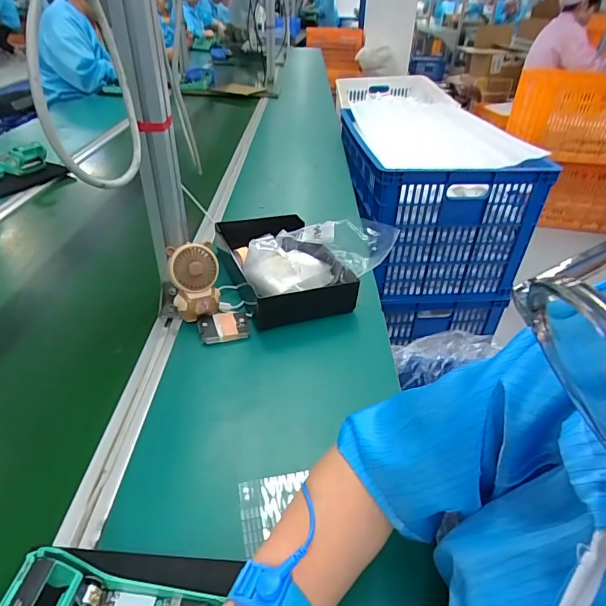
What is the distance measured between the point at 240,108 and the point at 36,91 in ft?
5.418

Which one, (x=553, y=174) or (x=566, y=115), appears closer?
(x=553, y=174)

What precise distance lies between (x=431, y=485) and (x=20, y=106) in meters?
2.075

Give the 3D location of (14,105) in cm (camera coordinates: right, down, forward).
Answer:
(-115.0, -78.8, 173.5)

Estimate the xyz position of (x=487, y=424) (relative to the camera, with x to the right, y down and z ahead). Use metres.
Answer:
(0.113, 0.074, 0.265)

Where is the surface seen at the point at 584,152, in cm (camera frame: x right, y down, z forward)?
(150.1, -80.4, 232.1)

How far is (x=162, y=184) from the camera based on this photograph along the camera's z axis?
586mm

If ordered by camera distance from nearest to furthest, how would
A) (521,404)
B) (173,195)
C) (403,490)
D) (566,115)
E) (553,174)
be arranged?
(521,404) < (403,490) < (173,195) < (553,174) < (566,115)

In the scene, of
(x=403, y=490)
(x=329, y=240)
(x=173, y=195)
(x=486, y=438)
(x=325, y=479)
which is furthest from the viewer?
(x=329, y=240)

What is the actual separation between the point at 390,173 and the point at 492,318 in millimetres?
588

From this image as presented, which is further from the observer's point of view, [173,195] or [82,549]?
[173,195]

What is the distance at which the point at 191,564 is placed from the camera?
363 mm

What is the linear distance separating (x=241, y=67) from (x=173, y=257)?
2227mm

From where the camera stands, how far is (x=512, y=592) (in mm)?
212

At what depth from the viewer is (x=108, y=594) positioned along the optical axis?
333 millimetres

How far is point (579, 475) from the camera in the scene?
0.579 feet

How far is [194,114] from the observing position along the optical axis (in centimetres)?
167.4

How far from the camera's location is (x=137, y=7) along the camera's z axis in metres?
0.455

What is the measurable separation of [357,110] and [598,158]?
1.541 metres

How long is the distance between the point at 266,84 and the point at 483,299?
4.827 ft

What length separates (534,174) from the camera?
110.0 cm

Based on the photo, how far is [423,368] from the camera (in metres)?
0.802

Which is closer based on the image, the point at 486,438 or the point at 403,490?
the point at 486,438
